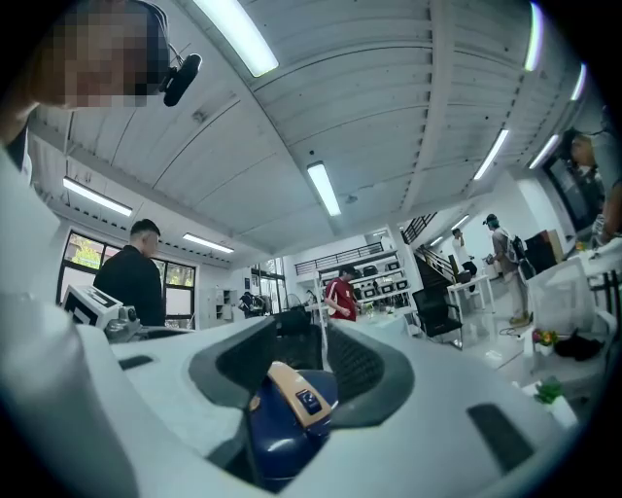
**Depth check: is the spot at pixel (171,290) in front of the spot at pixel (400,299) from the camera's point of view?
A) Yes
B) No**
A)

**Which is at a greater distance from the camera, the spot at pixel (192,208) or the spot at pixel (244,149)?
A) the spot at pixel (244,149)
B) the spot at pixel (192,208)**
B)

**Depth of the spot at pixel (180,287) minus depth of the spot at pixel (252,216)?
A) 2.3 ft
B) 1.2 ft
C) 0.4 ft
D) 0.7 ft**
A)

**Between the spot at pixel (180,287) and the spot at pixel (171,290), what's the distance?
A) 0.9 ft
B) 1.7 ft
C) 3.2 ft**
A)

